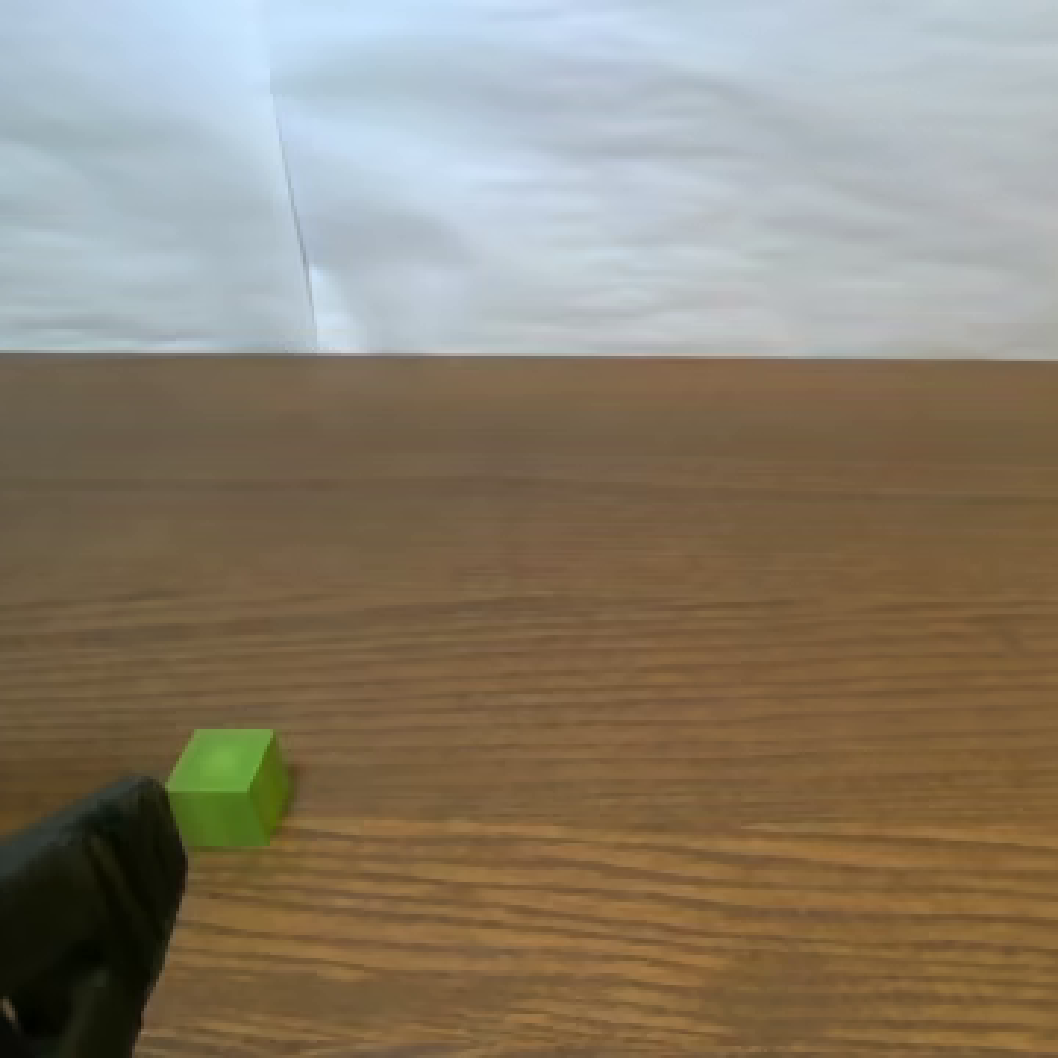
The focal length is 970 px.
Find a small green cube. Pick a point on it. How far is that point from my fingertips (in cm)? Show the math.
Where the fingertips would meet: at (645, 835), depth ≈ 9.9 cm
Small green cube: at (224, 783), depth ≈ 28.8 cm
Forward = object depth − fingertip depth = 28.8 − 9.9 = 18.9 cm
Right of the fingertips ≈ -12.6 cm
Down from the fingertips ≈ 4.3 cm
Straight-line distance = √(forward² + right² + down²) = √(18.9² + (-12.6)² + 4.3²) = 23.1 cm
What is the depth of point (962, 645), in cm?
38.5
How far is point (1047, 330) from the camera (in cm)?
62.2
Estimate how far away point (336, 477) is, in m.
0.502
